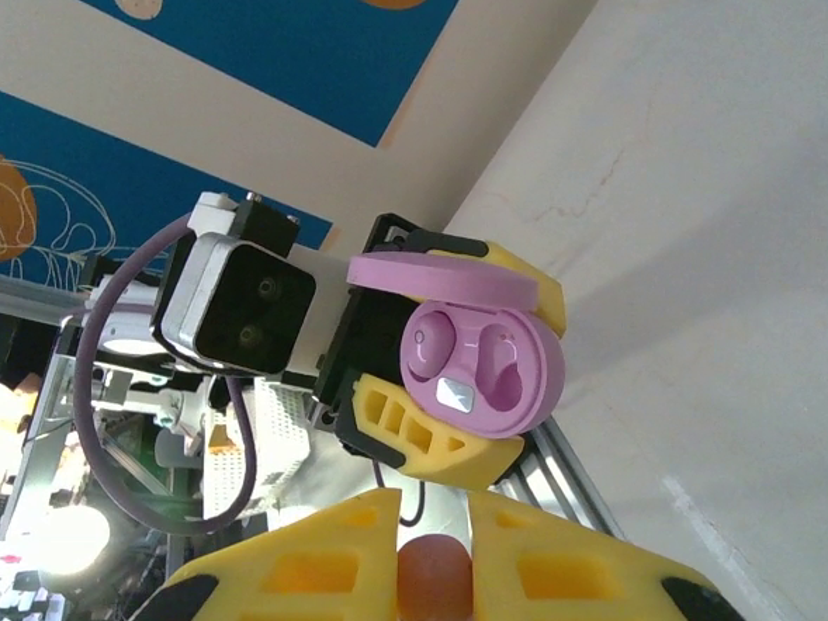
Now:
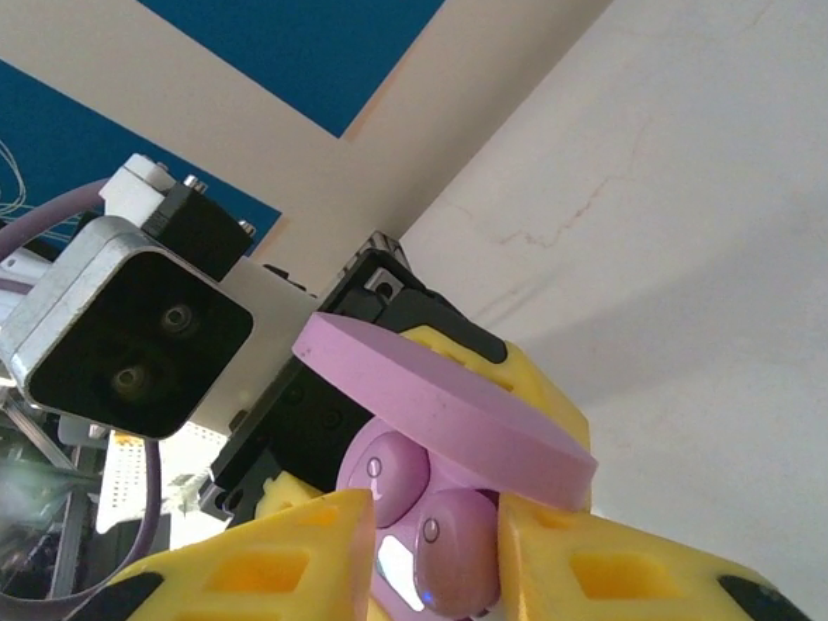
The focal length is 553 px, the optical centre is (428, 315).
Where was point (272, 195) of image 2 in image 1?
[321, 208]
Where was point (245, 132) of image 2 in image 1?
[291, 155]
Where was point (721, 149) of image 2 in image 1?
[728, 100]
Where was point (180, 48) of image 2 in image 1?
[228, 90]
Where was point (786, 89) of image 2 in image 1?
[783, 33]
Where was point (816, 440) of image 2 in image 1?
out of view
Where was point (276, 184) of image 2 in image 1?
[324, 198]
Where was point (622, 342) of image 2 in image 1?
[655, 291]
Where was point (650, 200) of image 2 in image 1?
[667, 158]
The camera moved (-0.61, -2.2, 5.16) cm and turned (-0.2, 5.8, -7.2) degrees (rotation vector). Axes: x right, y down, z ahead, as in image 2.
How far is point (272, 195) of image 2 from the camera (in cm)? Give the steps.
Same point in image 1: (321, 208)
Lens distortion: small
With the camera's turn undone = (321, 208) rotated by (0.2, -5.8, 7.2) degrees = (277, 187)
Parallax in y = 187 - 195 = -8 px, too small to triangulate
Depth by eye ~ 69.8 cm
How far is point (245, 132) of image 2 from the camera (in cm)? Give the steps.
Same point in image 1: (291, 155)
Lens distortion: small
With the camera's turn undone = (291, 155) rotated by (0.2, -5.8, 7.2) degrees = (252, 128)
Parallax in x = 252 - 245 = 7 px, too small to triangulate
Depth by eye ~ 63.6 cm
